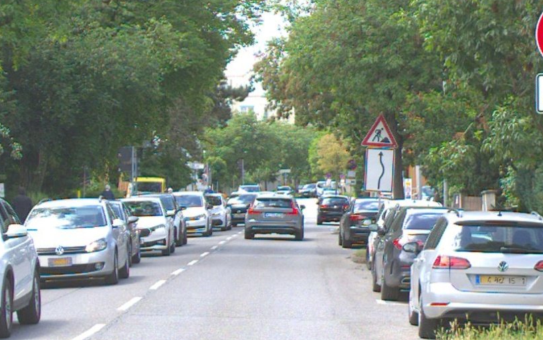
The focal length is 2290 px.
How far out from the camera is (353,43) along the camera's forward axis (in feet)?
166

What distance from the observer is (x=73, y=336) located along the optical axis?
81.0 feet

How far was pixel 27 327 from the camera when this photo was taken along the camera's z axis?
25.1 m

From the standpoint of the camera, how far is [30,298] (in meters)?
25.4

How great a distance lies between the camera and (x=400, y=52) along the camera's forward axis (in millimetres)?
49721

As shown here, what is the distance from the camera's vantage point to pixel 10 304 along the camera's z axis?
24.7 metres

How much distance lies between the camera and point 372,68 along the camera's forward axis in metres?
51.5
